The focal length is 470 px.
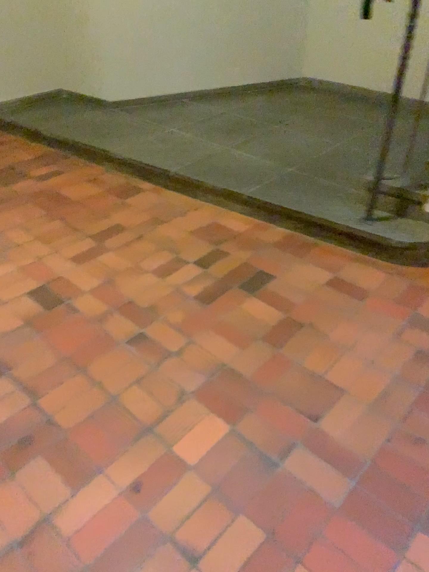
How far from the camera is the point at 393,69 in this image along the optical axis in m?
3.98

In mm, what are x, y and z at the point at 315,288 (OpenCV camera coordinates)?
(485, 40, 2262)

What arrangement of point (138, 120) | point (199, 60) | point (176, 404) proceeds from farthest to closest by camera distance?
point (199, 60) > point (138, 120) > point (176, 404)

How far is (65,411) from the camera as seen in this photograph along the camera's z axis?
169cm

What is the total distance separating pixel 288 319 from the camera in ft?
6.84

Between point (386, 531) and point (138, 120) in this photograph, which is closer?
point (386, 531)

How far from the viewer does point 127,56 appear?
12.7ft

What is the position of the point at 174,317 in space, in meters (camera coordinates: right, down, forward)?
(-0.17, 0.17, 2.11)

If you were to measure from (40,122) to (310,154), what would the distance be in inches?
85.6

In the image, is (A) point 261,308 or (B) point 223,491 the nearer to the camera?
(B) point 223,491

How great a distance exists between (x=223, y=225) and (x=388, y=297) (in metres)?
1.01

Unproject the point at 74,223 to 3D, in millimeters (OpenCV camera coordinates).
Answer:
(-822, -331, 2781)

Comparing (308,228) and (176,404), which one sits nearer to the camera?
(176,404)

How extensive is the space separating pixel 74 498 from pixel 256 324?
1.00 m

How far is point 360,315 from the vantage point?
2.11 m

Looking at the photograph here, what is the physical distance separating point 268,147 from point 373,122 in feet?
3.41

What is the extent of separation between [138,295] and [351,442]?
1141 millimetres

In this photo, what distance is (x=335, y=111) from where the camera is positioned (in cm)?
398

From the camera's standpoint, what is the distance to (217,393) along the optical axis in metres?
1.76

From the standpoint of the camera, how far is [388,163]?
2.82 meters

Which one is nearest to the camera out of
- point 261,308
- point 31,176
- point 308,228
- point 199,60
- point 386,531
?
point 386,531

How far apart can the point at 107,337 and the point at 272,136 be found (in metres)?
2.17

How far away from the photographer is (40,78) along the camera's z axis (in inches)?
162
